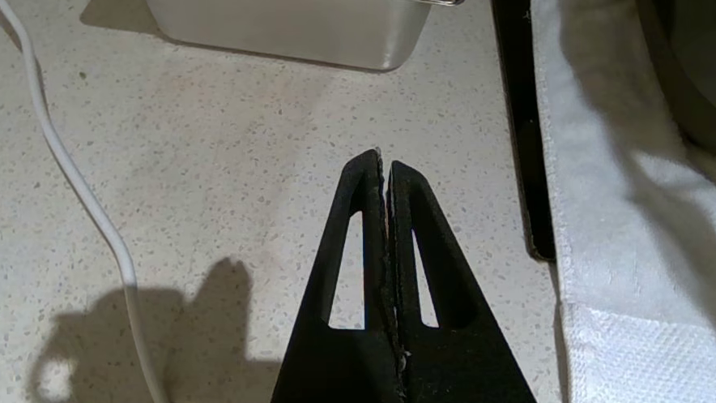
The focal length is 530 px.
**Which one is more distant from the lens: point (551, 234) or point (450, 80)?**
point (450, 80)

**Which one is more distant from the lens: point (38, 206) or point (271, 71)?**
point (271, 71)

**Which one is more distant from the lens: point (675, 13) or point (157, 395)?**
point (675, 13)

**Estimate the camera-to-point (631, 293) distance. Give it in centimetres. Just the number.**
32.3

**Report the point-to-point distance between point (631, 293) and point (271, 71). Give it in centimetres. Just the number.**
28.7

